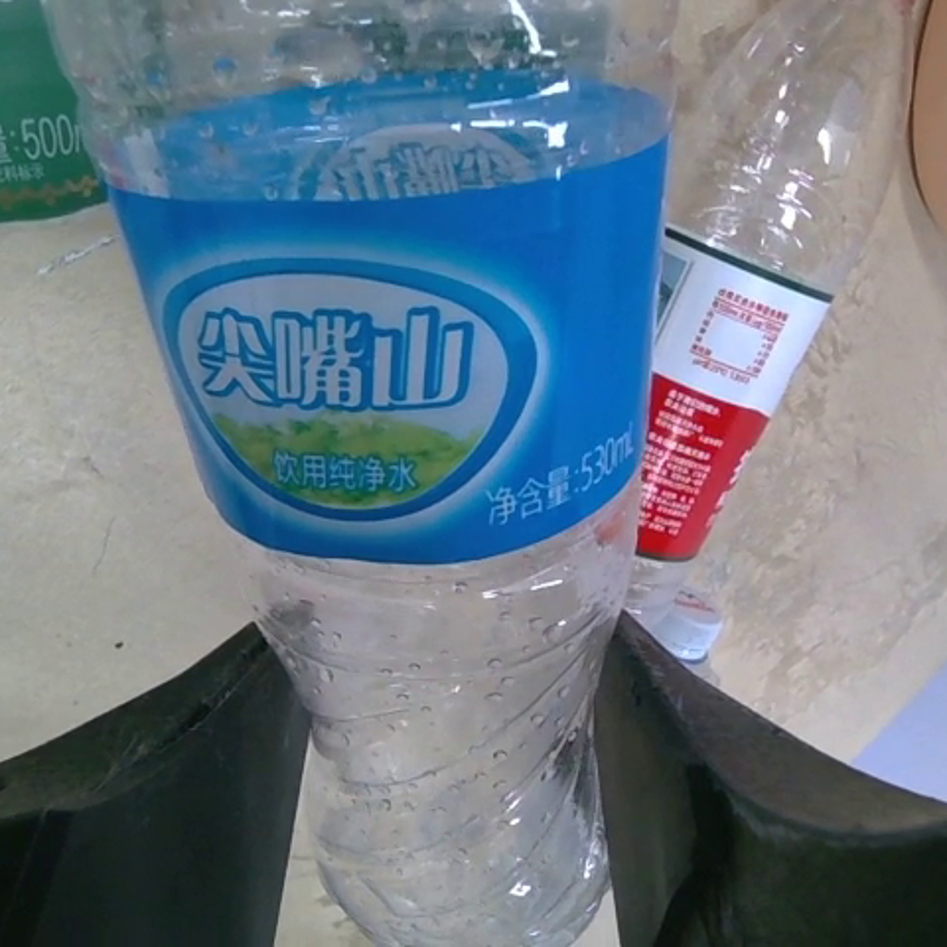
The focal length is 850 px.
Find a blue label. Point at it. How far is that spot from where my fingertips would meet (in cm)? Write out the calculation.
Where the fingertips would meet: pixel (453, 620), depth ≈ 14.8 cm
Blue label: pixel (405, 336), depth ≈ 8.6 cm
Forward = object depth − fingertip depth = 8.6 − 14.8 = -6.2 cm
Right of the fingertips ≈ -0.2 cm
Down from the fingertips ≈ -3.9 cm
Distance = √(forward² + right² + down²) = √((-6.2)² + (-0.2)² + (-3.9)²) = 7.3 cm
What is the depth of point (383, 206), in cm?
8.0
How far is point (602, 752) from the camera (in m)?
0.129
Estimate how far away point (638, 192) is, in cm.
8.9
